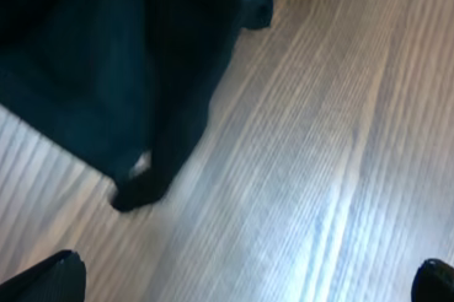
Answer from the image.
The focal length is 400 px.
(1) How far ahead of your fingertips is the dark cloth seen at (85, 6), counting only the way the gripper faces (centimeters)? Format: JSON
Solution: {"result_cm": 18.3}
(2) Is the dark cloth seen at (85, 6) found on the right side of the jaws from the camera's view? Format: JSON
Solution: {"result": false}
